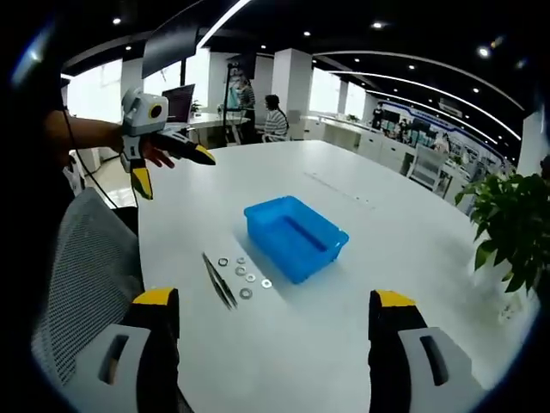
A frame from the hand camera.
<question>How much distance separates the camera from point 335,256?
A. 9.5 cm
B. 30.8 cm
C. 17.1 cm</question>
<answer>B. 30.8 cm</answer>
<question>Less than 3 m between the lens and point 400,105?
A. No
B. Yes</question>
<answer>A. No</answer>
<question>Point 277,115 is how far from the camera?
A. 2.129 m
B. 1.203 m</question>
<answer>A. 2.129 m</answer>
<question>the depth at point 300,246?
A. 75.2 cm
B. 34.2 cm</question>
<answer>B. 34.2 cm</answer>
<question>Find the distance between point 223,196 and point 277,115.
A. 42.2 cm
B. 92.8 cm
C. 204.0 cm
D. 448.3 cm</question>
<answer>C. 204.0 cm</answer>
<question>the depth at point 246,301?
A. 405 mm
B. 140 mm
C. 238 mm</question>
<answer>C. 238 mm</answer>
